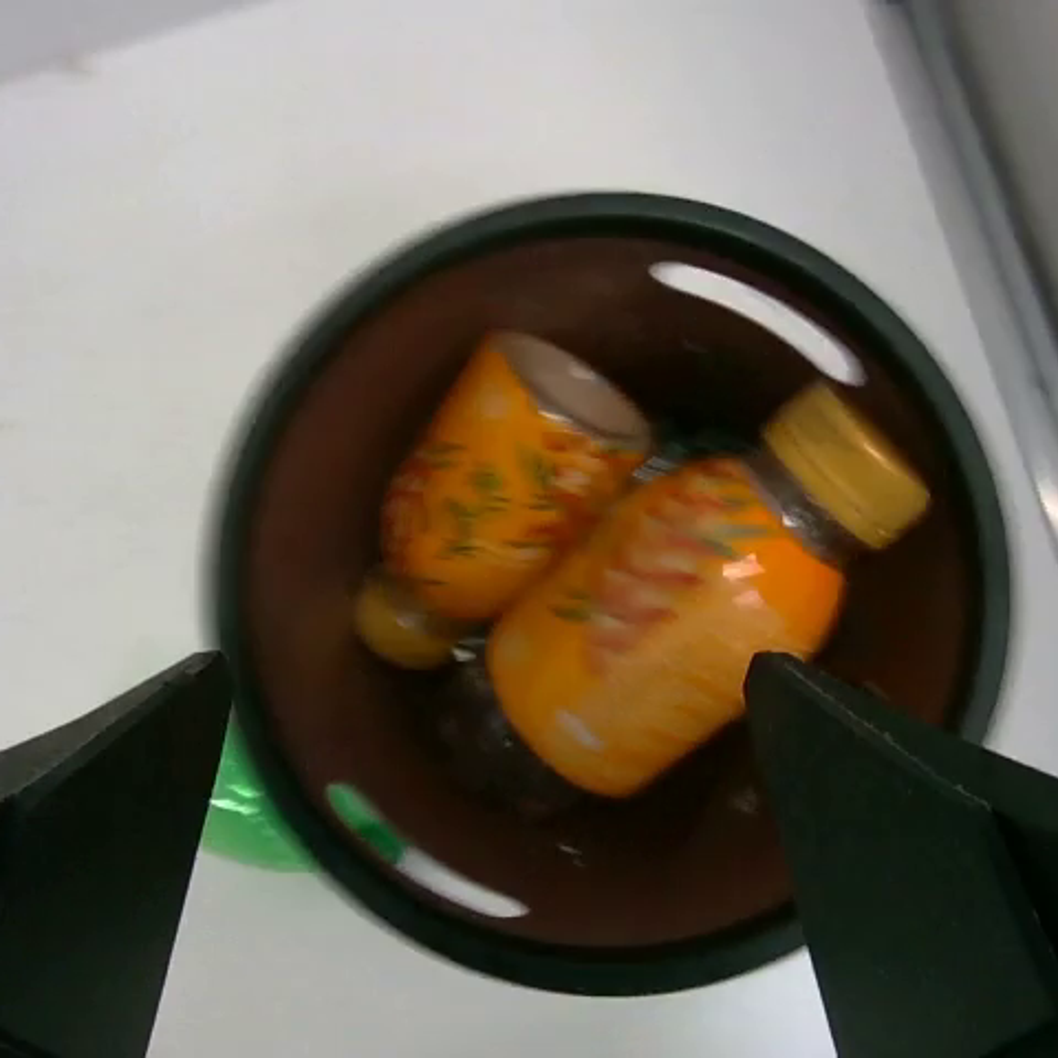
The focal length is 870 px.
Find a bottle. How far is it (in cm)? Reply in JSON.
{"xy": [613, 666], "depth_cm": 23.9}
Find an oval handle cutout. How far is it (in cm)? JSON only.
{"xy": [693, 281], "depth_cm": 23.2}
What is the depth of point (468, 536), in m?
0.27
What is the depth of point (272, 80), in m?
0.49
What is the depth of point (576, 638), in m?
0.25
